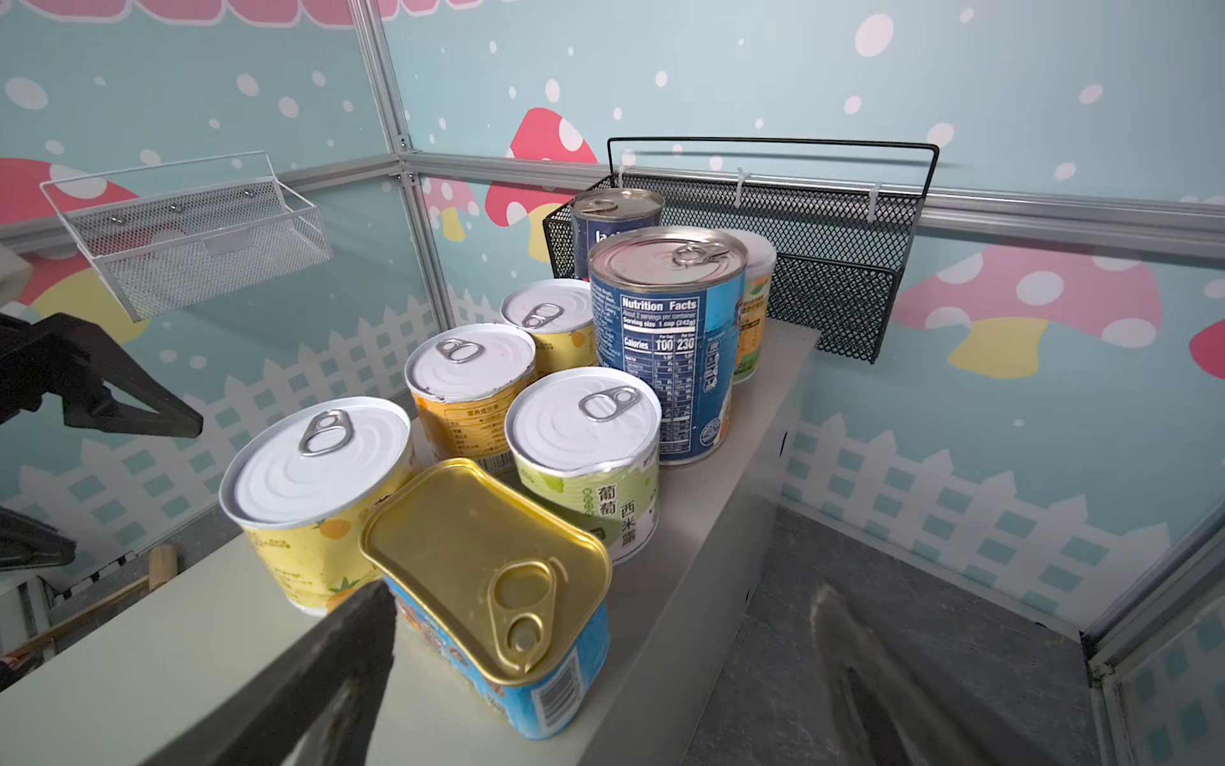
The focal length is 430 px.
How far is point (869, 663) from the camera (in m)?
0.07
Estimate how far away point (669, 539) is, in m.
0.22
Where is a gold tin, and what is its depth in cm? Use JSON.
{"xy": [484, 564], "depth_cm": 15.8}
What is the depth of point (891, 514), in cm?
60.4
